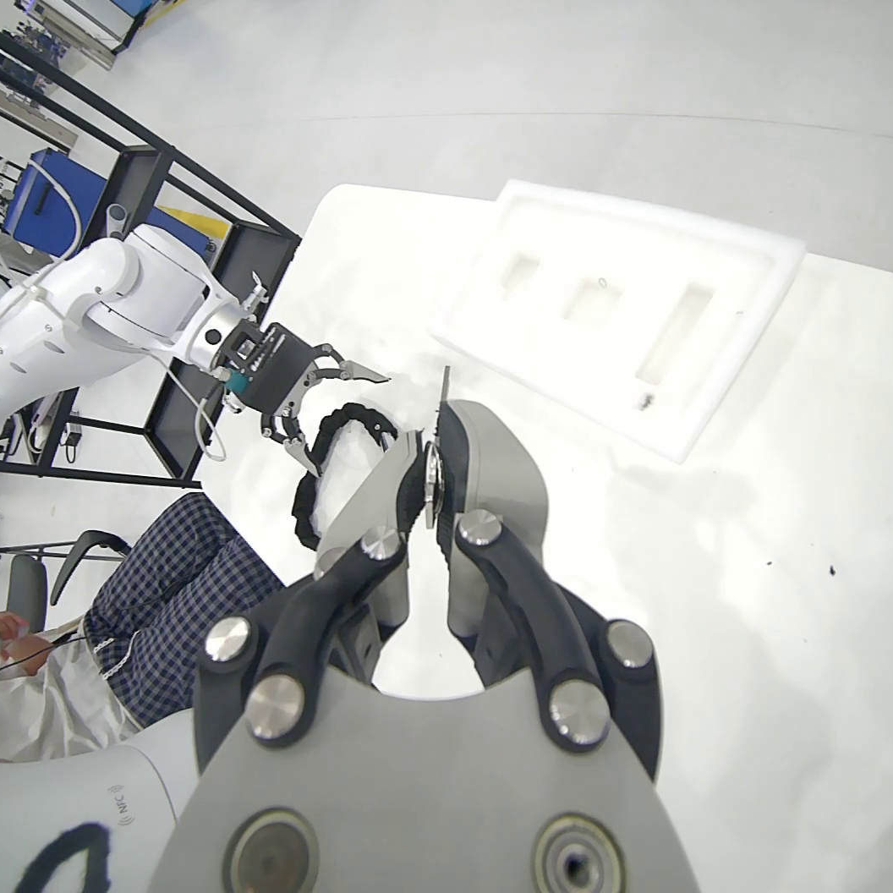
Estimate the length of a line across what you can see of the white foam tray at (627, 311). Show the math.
Physical size ≈ 21.1 cm
Opposite edges: (561, 402), (662, 206)
Size in the image = √((662 - 561)² + (402 - 206)²) = 220 px
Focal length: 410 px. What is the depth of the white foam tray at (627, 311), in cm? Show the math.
Distance = focal length × physical size / size in the image = 410 × 21.1 / 220 = 39.3 cm
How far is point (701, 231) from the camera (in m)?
0.355
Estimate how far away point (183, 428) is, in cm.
119.3
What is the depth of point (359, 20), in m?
1.791
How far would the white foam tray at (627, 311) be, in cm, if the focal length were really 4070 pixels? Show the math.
Distance = focal length × physical size / size in the image = 4070 × 21.1 / 220 = 390.4 cm
